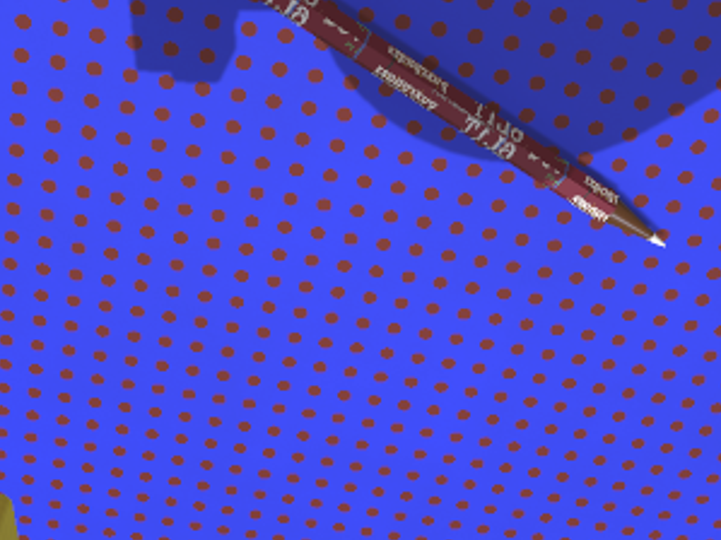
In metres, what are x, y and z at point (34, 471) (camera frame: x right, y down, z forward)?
(-0.094, 0.057, 0.303)

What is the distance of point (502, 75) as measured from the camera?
0.233 metres

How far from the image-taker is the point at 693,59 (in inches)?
9.09

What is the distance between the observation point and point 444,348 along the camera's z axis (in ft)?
0.910

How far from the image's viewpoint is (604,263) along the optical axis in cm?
26.2

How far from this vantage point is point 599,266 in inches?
10.34

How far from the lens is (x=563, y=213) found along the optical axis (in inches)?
9.99

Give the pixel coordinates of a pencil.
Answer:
(399, 71)

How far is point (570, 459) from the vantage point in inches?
11.81

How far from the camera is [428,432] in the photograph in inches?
11.59
